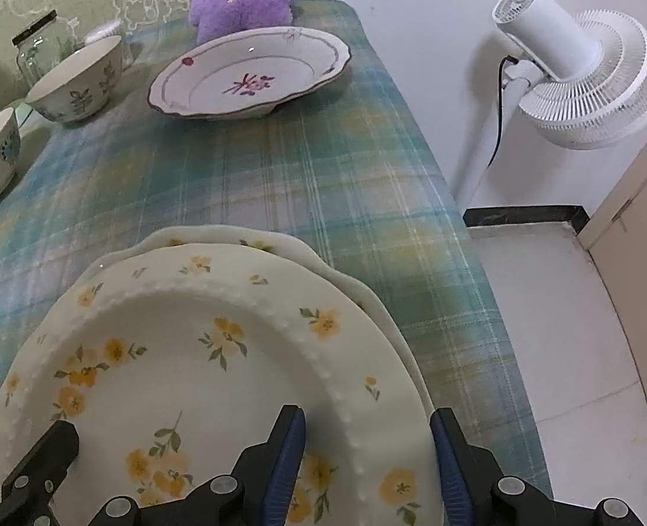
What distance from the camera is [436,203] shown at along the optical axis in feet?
0.716

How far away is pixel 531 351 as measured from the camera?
2.885 feet

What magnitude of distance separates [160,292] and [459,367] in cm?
14.4

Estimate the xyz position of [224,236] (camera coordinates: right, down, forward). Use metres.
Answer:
(-0.048, -0.014, 0.171)

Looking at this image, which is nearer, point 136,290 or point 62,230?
point 136,290

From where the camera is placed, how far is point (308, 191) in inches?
8.97

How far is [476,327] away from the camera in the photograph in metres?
0.173

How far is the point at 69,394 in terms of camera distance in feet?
0.436

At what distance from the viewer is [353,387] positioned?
0.110 meters

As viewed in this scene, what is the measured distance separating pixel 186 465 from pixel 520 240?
1196 millimetres

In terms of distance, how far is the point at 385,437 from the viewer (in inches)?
3.88

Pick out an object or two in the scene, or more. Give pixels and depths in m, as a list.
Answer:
- white fan (578,82): 0.387 m

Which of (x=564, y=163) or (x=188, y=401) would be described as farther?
(x=564, y=163)

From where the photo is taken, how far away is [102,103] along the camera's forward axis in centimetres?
32.0

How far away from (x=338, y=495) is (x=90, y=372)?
0.127 metres

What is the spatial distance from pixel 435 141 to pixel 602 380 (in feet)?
2.781

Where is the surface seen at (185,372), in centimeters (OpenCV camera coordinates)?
(-6.1, 4.5, 14.4)

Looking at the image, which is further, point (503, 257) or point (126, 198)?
point (503, 257)
